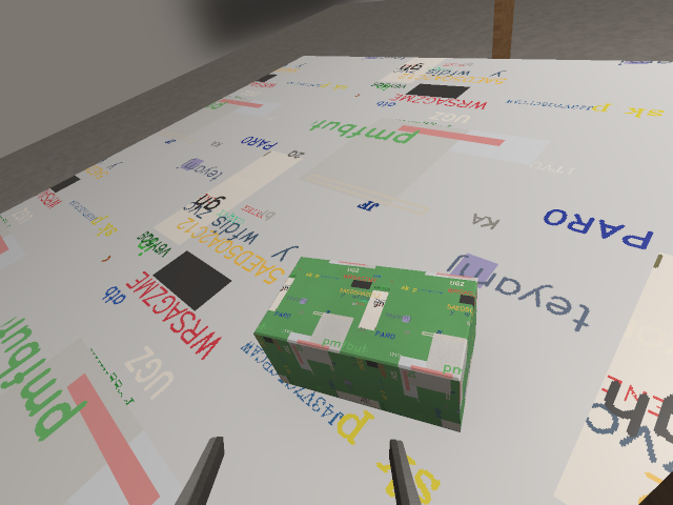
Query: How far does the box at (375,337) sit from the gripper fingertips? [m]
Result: My estimate: 0.050 m.
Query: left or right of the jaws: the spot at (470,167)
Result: Hmm, right.
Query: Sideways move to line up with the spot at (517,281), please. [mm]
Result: Looks like 118 mm to the right.
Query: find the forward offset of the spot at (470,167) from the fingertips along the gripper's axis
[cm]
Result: 21.6 cm more.
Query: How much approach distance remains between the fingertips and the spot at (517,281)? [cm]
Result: Estimated 9.7 cm.
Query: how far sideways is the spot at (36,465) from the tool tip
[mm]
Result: From here, 151 mm to the left.
